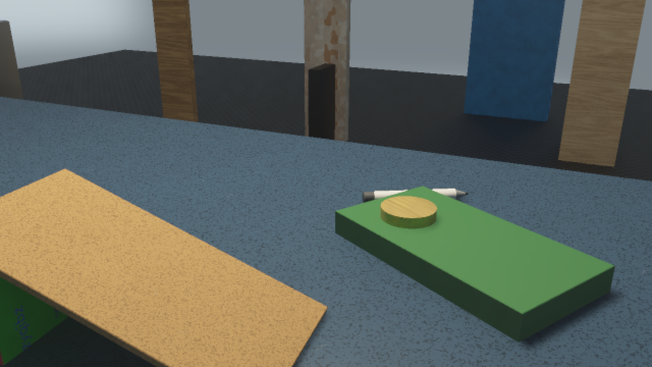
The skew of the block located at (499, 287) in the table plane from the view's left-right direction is 54 deg.
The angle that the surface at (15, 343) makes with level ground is 90 deg.
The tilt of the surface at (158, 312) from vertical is 70 deg.
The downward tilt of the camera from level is 21 deg.
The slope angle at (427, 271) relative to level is 90 deg.
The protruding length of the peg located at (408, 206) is 1 cm.
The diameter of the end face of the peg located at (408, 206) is 5 cm.
